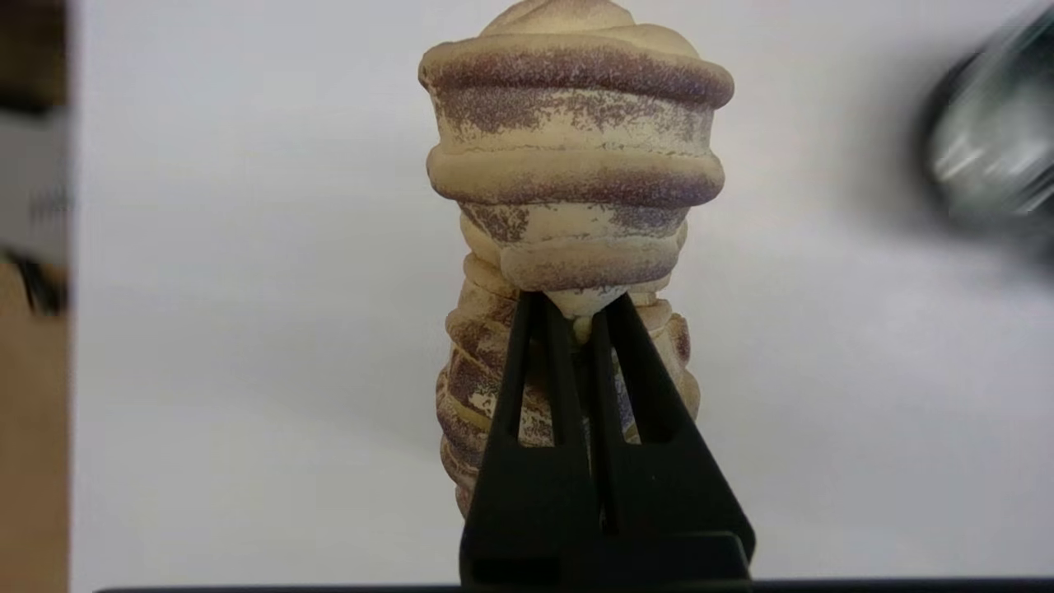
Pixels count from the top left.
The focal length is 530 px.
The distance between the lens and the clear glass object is 16.9 cm.
